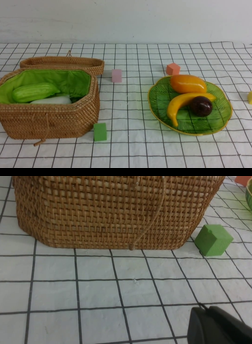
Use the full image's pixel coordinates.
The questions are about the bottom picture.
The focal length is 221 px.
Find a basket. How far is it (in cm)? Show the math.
Location: (112, 213)
Opposite edges: (16, 213), (204, 213)
Size in pixels = 204 - 16 = 188 px
True size ≈ 25.5 cm
Depth = focal length × true size / size in pixels = 221 × 25.5 / 188 = 30.0 cm
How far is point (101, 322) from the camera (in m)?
0.239
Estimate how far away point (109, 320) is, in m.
0.243
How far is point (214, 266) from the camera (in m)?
0.353
